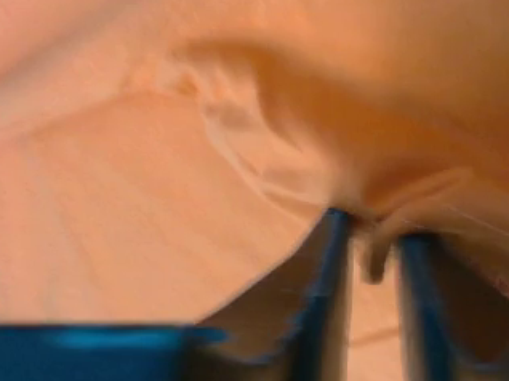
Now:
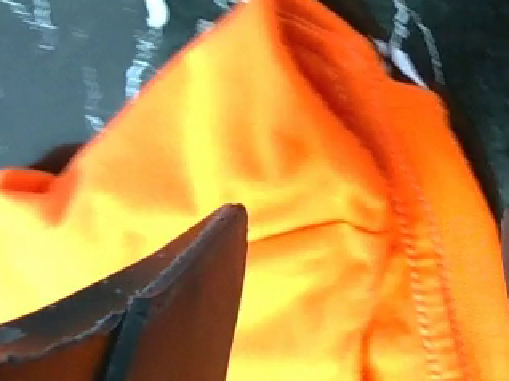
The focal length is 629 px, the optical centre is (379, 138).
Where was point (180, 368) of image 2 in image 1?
on the gripper
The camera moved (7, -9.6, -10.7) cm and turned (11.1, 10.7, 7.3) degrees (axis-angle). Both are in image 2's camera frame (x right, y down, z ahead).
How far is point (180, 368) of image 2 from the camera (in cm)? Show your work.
Match in image 1: it moves with the camera, so can't triangulate
Estimated depth ≈ 10.0 cm
